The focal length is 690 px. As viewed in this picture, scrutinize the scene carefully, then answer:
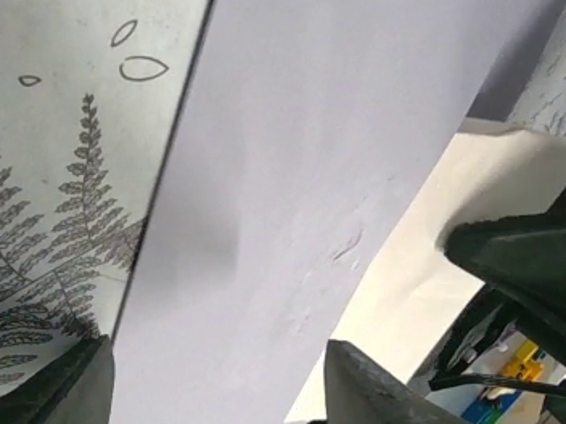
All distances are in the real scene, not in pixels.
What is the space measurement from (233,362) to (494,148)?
10.0 cm

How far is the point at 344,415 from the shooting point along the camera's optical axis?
0.377 feet

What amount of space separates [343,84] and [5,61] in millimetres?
82

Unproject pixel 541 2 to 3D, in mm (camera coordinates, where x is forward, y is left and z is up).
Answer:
(214, -75, 61)

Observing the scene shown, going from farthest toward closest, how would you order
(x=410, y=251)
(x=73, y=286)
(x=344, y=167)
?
1. (x=410, y=251)
2. (x=344, y=167)
3. (x=73, y=286)

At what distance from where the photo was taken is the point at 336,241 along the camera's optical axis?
204 mm

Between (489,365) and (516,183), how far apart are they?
1.189 ft

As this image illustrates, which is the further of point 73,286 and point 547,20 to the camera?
point 547,20

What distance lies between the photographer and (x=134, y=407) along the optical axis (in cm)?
17.6

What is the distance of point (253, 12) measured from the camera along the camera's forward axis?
0.391 ft

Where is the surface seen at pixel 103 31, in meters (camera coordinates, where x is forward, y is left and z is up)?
(0.098, 0.026, 0.025)

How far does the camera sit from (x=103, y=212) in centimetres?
12.1

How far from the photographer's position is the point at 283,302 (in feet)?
0.664

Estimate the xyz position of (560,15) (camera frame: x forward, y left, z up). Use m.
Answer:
(0.235, -0.088, 0.063)

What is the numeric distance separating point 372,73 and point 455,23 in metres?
0.032

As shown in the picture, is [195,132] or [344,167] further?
[344,167]

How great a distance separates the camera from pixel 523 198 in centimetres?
22.7

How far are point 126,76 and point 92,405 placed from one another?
57mm

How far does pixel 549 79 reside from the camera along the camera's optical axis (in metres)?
0.268

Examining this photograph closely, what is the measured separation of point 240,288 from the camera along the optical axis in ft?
0.581

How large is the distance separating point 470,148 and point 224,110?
0.348 ft

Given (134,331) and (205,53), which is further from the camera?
(134,331)

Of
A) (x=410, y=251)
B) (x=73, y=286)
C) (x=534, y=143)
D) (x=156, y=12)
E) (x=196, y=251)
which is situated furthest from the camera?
(x=410, y=251)
